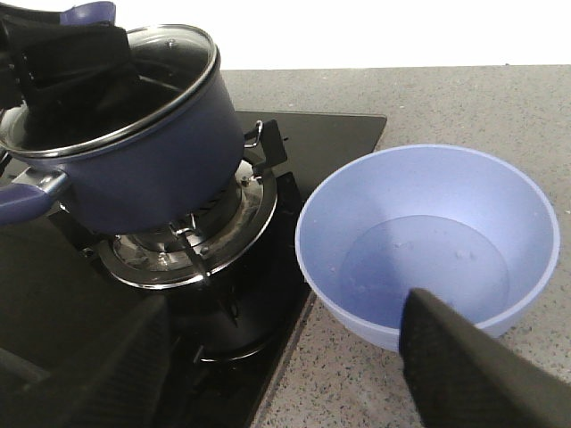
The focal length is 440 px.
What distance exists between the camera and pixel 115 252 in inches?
15.62

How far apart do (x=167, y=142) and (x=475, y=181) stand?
0.208m

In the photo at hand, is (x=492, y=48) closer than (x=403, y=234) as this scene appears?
No

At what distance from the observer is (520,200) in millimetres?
275

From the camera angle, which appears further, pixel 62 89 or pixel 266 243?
pixel 266 243

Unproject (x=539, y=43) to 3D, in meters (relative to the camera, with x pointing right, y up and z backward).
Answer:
(0.252, 0.162, -0.443)

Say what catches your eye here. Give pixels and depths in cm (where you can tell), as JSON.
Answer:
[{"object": "glass lid", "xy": [174, 53]}, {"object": "periwinkle bowl", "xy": [428, 242], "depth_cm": 32.0}]

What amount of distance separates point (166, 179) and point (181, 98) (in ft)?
0.185

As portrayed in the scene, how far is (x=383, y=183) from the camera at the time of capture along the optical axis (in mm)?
319

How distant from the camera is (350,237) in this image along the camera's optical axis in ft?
1.035

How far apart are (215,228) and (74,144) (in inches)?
5.52

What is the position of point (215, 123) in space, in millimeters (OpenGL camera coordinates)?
(-53, 58, -314)

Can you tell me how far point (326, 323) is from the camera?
0.312m

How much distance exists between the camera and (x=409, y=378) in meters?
0.111

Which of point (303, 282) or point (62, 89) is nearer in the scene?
point (62, 89)

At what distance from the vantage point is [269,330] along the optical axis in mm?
317

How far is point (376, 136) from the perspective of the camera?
44.1cm

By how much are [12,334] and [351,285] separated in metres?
0.293
